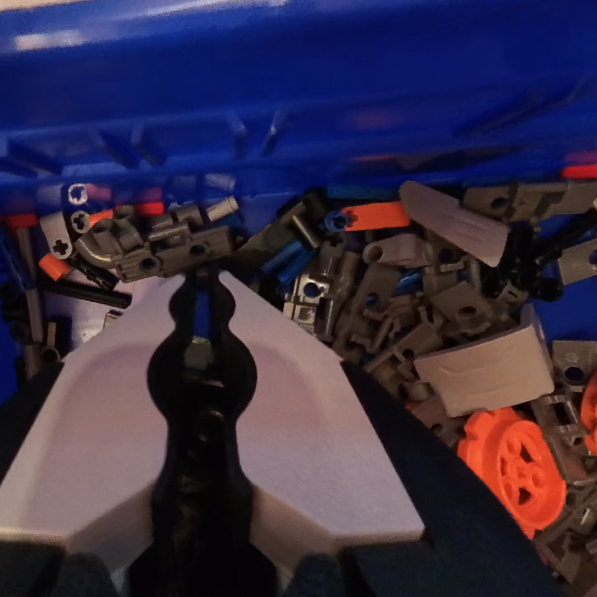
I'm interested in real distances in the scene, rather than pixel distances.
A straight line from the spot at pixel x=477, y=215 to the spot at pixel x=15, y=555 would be 146mm long.
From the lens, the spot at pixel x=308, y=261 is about 149mm away.
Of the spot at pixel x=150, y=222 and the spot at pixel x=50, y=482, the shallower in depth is the spot at pixel x=50, y=482.
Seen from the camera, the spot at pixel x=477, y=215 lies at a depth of 153mm.
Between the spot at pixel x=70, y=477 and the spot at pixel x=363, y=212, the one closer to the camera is the spot at pixel x=70, y=477.
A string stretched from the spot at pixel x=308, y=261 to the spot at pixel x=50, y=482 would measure 103mm.
